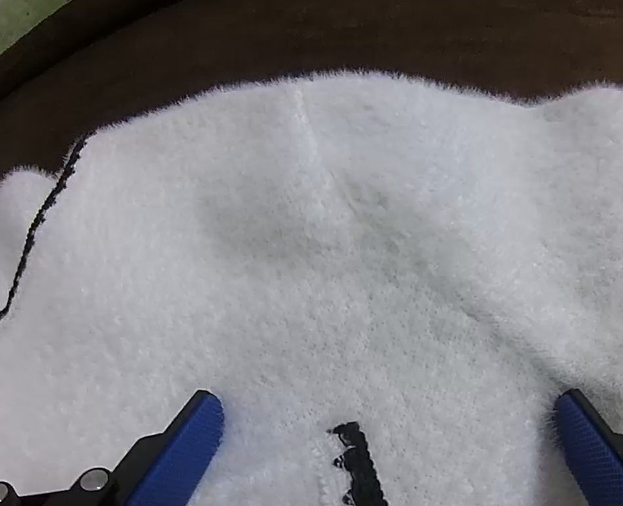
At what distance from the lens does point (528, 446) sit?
7.5cm

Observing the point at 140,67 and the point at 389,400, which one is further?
the point at 140,67

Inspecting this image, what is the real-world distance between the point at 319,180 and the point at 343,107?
4.1 centimetres

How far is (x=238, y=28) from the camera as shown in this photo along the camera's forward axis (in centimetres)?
29.5

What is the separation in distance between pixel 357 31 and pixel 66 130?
222 mm

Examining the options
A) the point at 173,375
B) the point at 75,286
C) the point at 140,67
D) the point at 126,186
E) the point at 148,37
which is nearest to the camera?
the point at 173,375

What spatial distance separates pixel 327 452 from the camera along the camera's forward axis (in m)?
0.08

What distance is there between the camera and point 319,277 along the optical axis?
11.4cm

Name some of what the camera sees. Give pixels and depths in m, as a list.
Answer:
- brown blanket [445,0]: 0.276 m
- fluffy white cardigan [380,257]: 0.112 m

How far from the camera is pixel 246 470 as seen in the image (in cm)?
8.6

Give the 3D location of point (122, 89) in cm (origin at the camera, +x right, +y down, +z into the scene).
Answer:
(-14.9, -12.5, 26.9)

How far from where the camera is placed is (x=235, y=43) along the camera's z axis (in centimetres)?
27.4

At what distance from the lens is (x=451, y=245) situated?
10.7cm

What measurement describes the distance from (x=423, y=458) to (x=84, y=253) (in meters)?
0.14

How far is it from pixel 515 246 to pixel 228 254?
0.285 feet

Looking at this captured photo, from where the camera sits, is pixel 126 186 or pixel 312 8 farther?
pixel 312 8

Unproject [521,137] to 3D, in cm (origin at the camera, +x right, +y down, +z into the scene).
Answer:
(7.8, -4.6, 13.5)

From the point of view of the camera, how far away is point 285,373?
0.324ft
